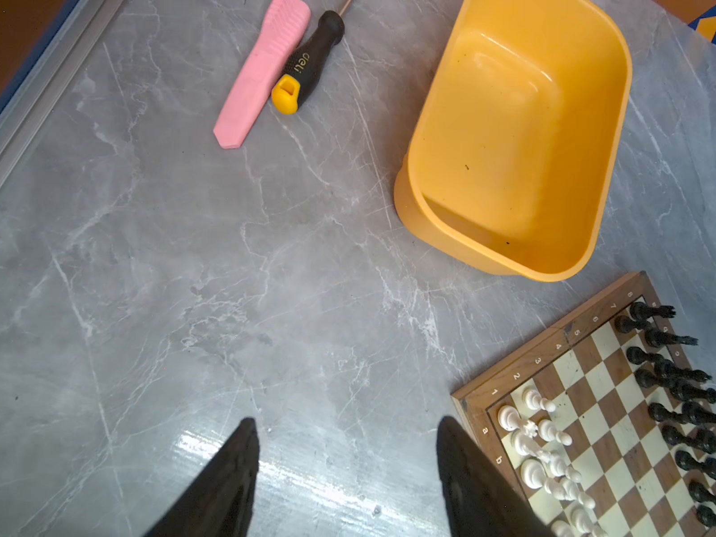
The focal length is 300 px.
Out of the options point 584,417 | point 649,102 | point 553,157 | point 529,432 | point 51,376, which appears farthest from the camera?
point 649,102

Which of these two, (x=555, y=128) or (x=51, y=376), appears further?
(x=555, y=128)

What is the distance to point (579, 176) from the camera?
272mm

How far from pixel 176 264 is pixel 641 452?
1.442 ft

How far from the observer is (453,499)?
8.5cm

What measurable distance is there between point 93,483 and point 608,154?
1.493 feet

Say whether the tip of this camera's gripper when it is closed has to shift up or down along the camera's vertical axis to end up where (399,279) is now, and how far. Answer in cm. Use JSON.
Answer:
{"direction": "up", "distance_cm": 4.1}

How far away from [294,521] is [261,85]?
32.4 centimetres

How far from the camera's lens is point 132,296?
0.221 meters

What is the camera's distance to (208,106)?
0.812ft

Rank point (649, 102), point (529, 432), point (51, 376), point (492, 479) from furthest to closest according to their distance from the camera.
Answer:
1. point (649, 102)
2. point (529, 432)
3. point (51, 376)
4. point (492, 479)

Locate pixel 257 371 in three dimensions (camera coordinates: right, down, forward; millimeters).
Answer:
(-80, 75, 236)

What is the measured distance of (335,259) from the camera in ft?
0.848

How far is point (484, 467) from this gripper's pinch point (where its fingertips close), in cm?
4.0

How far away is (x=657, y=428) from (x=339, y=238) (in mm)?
346

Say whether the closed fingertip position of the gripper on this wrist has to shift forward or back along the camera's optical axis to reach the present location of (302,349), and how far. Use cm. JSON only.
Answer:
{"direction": "forward", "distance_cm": 15.0}

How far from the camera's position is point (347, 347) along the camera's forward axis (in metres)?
0.253

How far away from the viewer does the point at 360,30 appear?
0.942 feet

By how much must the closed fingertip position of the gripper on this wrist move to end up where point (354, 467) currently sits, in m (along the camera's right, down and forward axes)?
(0.000, 0.100, 0.150)

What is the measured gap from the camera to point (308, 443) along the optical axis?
23.9 cm

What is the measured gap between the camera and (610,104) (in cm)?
27.4

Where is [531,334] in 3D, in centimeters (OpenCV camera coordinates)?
(16.5, 5.9, 29.4)

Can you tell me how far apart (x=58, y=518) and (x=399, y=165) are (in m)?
0.354

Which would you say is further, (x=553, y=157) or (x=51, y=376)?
(x=553, y=157)

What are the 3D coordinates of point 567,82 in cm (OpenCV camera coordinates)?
(21.8, -18.1, 31.7)

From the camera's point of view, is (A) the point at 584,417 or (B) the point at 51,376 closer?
(B) the point at 51,376

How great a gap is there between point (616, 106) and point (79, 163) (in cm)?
44.4
